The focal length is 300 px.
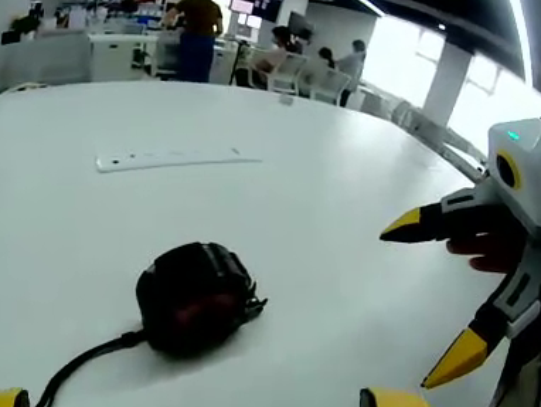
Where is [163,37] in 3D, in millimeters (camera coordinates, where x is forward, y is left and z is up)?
(2801, 1044, 1850)

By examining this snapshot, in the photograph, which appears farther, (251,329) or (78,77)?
(78,77)

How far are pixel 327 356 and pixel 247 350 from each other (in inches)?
3.25

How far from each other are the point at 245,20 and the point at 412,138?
115.63 inches

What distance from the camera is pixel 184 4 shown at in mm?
2418

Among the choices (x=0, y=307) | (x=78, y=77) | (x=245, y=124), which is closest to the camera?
(x=0, y=307)

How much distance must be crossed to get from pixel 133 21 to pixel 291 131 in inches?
210.04

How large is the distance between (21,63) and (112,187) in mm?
787

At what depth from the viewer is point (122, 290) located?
0.817 feet

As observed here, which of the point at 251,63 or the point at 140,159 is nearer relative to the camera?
the point at 140,159

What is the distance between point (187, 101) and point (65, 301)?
69.6cm

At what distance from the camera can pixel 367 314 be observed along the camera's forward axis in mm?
329

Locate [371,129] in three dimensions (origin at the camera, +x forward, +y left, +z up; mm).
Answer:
(1288, -463, 336)

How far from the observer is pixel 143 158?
46.0 centimetres

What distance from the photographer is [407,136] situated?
61.41 inches

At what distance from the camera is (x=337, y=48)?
6.024 metres

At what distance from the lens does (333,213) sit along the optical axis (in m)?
0.499

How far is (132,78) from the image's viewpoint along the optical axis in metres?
2.737

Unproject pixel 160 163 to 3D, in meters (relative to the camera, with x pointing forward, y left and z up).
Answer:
(0.460, 0.173, 0.067)

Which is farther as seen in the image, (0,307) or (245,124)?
(245,124)

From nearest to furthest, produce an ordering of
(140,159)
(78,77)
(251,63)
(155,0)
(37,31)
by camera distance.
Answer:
(140,159) → (78,77) → (37,31) → (251,63) → (155,0)

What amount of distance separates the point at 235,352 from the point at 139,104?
660 mm

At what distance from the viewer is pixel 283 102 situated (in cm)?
111.1
